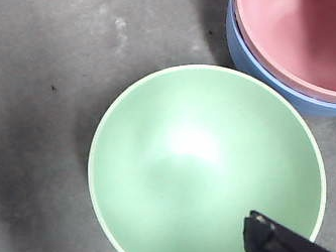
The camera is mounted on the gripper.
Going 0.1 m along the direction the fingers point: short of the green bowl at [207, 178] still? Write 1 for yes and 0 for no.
1
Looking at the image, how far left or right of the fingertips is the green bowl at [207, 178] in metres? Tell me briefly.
That's 0.073 m to the right.
